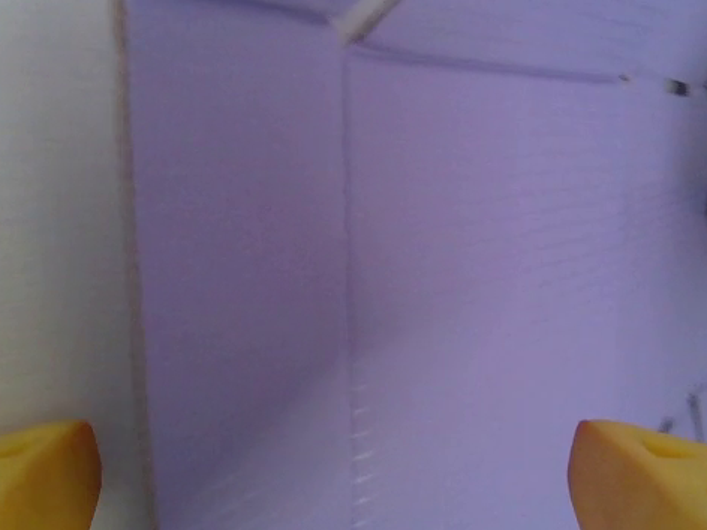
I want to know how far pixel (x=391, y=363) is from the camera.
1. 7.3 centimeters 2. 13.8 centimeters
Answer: 2
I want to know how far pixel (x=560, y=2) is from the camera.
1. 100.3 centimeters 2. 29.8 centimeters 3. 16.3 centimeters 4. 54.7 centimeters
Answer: 3
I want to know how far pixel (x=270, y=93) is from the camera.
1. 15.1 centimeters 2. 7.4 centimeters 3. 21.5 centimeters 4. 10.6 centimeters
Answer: 4
